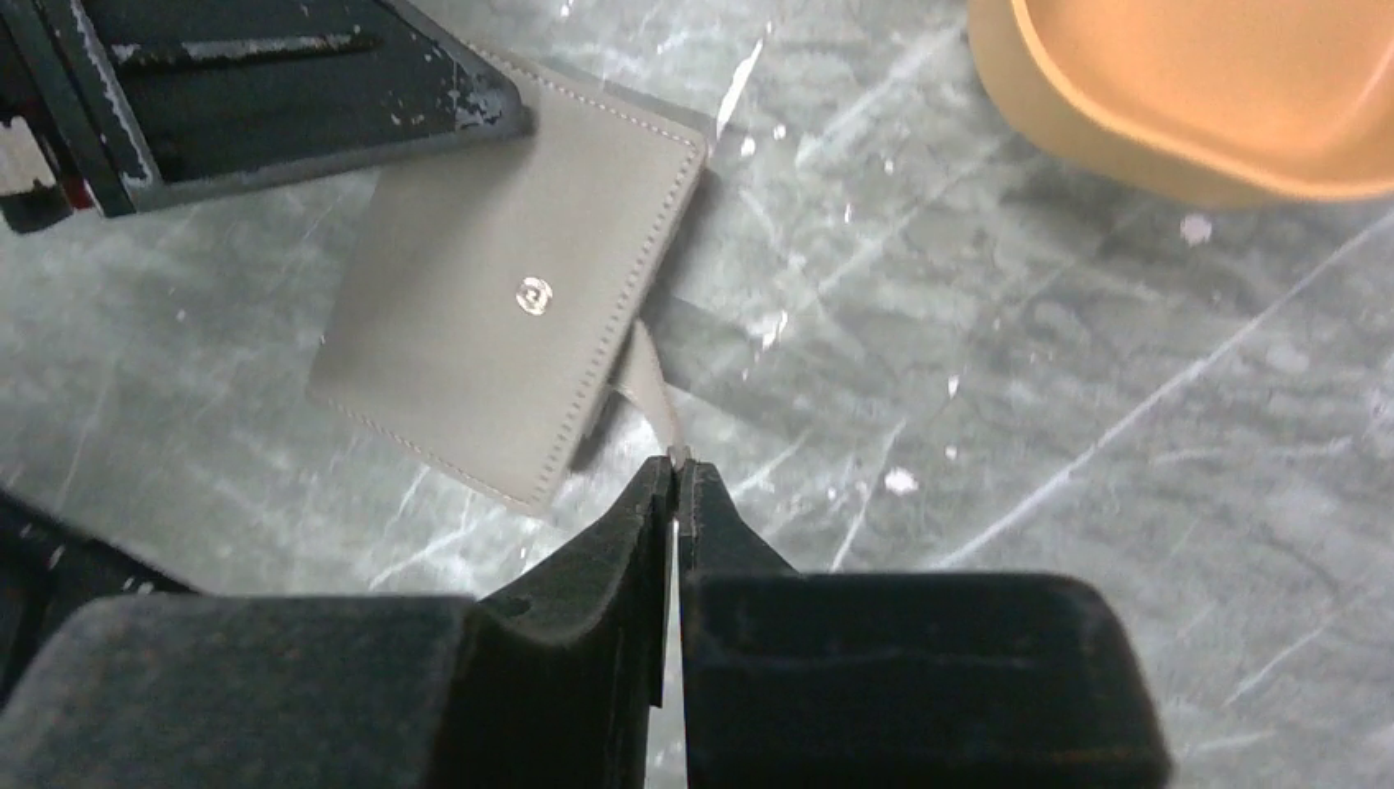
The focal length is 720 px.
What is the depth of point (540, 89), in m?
0.18
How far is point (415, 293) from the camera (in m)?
0.19
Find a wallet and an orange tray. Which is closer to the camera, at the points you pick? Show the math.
Wallet: at (485, 341), depth ≈ 18.6 cm
Orange tray: at (1217, 99), depth ≈ 16.5 cm
Depths: 16.5 < 18.6
Answer: orange tray
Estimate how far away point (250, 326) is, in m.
0.21
